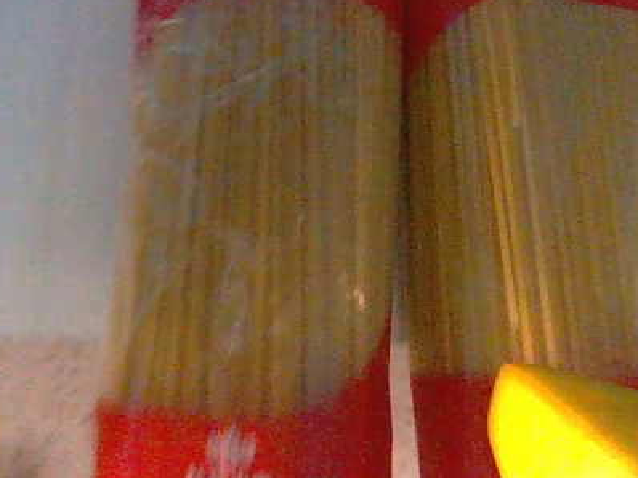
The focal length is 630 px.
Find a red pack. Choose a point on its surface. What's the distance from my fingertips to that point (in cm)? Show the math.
Where the fingertips would meet: at (242, 398), depth ≈ 9.3 cm
Red pack: at (242, 416), depth ≈ 14.5 cm
Forward = object depth − fingertip depth = 14.5 − 9.3 = 5.2 cm
Right of the fingertips ≈ 0.1 cm
Down from the fingertips ≈ 2.4 cm
Straight-line distance = √(forward² + right² + down²) = √(5.2² + 0.1² + 2.4²) = 5.7 cm
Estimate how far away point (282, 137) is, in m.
0.17
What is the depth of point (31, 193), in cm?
18.5
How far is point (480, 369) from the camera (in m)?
0.16
